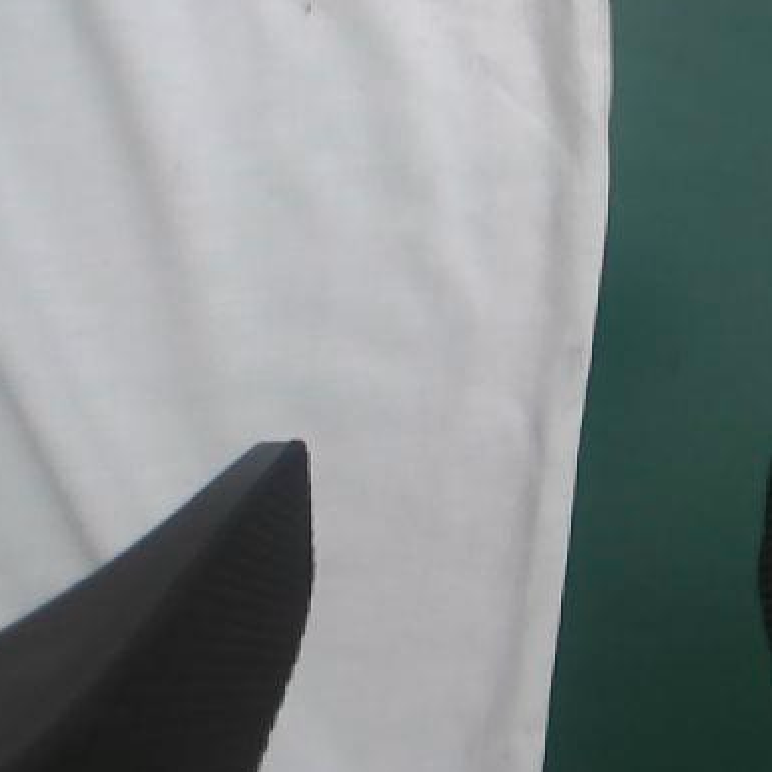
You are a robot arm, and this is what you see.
How far forward of the tool tip is the T-shirt seen at 252,184, along the tool axis?
15.5 centimeters forward.

Is my end effector aligned on the T-shirt seen at 252,184 inside 4 centimeters? Return a boolean.
false

